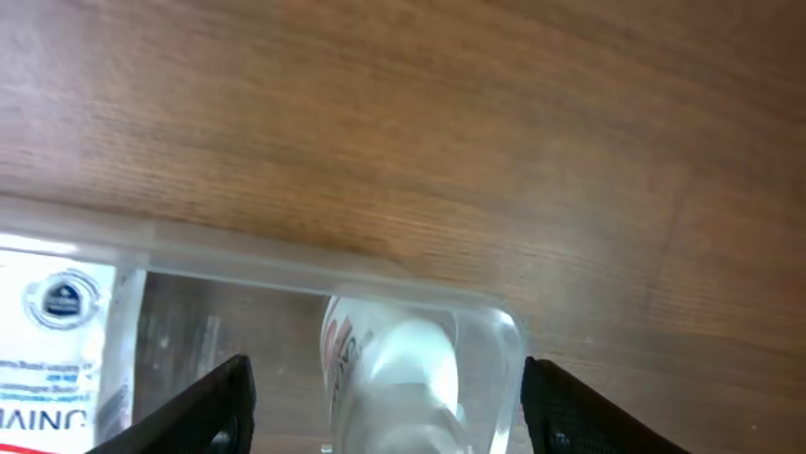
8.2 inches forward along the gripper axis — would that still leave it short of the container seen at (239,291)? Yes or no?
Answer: No.
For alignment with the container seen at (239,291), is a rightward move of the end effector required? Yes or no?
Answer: No.
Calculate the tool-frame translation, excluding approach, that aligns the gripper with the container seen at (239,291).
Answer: 2.9 inches left, 1.4 inches down.
